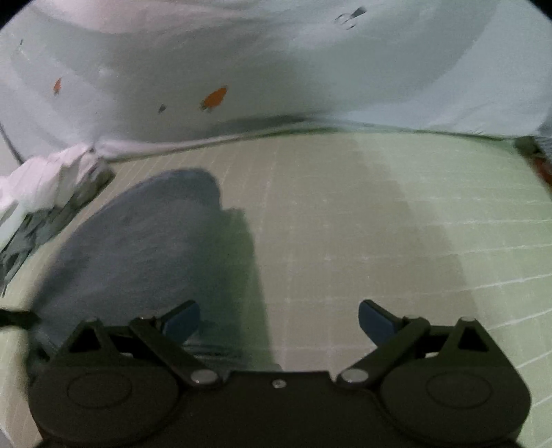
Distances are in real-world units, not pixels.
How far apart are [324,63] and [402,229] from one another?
279 mm

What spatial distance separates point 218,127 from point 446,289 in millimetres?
456

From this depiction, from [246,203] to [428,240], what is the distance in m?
0.230

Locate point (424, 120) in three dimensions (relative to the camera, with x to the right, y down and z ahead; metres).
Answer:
(0.265, -0.222, 0.386)

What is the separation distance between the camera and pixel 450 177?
1.052 feet

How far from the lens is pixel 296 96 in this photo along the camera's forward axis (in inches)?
15.24

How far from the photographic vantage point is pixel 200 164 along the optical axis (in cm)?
43.2

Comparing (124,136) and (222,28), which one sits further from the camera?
(124,136)

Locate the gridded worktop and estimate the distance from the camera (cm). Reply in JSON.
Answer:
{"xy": [380, 224], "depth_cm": 27.8}

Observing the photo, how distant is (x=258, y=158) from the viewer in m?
0.414

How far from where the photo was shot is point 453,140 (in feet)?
1.288

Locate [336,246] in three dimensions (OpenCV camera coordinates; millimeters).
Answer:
(57, 8, 266)

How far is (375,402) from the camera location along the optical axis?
0.148ft

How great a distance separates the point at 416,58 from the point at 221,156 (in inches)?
15.12

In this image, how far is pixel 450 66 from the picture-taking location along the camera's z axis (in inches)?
11.31

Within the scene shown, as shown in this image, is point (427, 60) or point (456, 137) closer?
point (427, 60)

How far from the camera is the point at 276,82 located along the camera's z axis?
36.6 centimetres

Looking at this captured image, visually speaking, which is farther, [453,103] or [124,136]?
[124,136]
